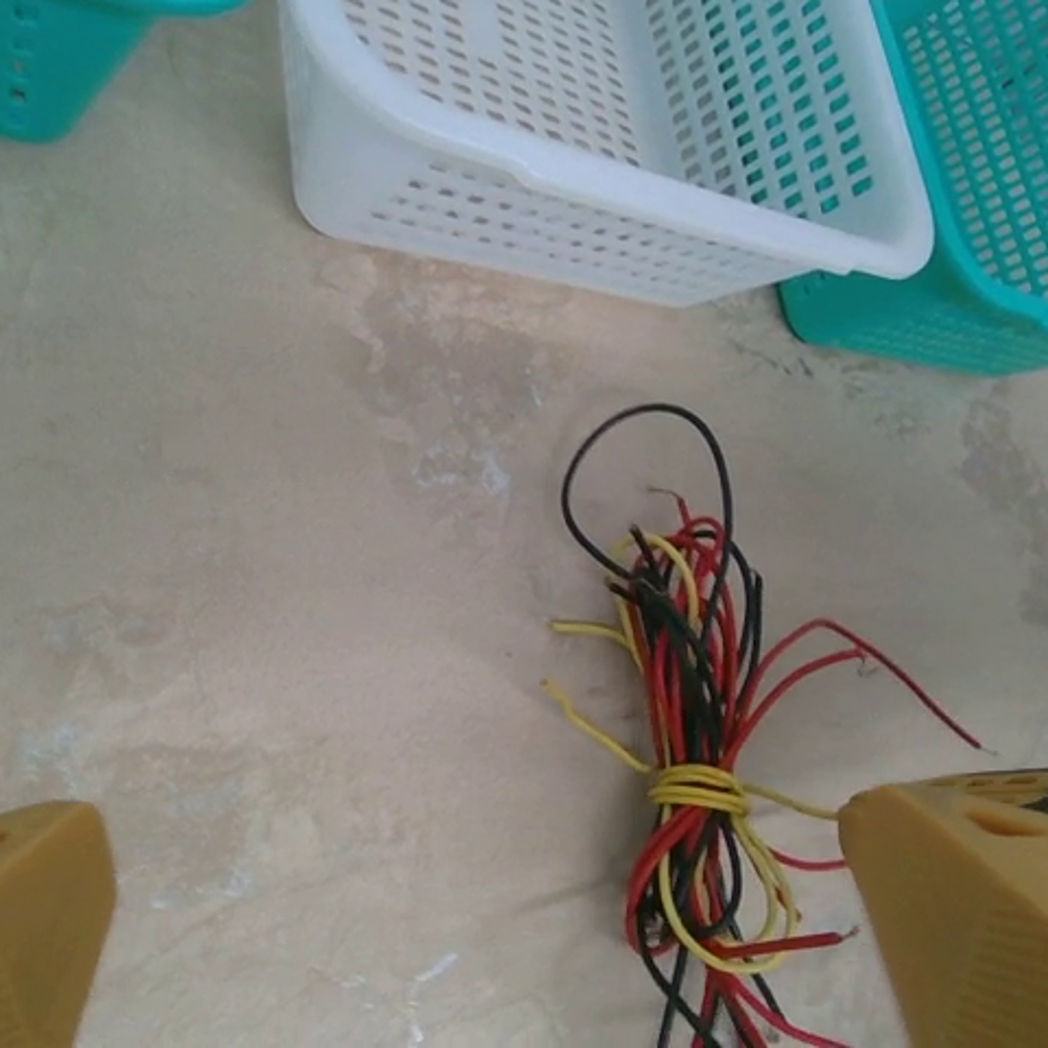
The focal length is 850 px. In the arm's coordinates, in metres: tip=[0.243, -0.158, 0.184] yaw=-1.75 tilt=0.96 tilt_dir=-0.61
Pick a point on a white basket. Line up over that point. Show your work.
White basket: pixel (660, 151)
Going straight down, the gripper lands at: (152, 846)
Error right in the picture ~ 0.191 m
Error up in the picture ~ 0.323 m
Picture right, in the arm's axes = (cos(yaw), sin(yaw)) = (cos(-1.75), sin(-1.75)) = (-0.178, -0.984)
Picture up, in the arm's axes = (-sin(yaw), cos(yaw)) = (0.984, -0.178)
Move = error right * picture right + error up * picture up = 0.191 * (-0.178, -0.984) + 0.323 * (0.984, -0.178) = (0.284, -0.245) m
Goal = tip + move = (0.243, -0.158) + (0.284, -0.245) = (0.527, -0.403) m
Length of the move = sqrt(0.284**2 + (-0.245)**2) = 0.375 m
Lined up before the move (within 0.02 m)? 0.375 >= 0.02, so no
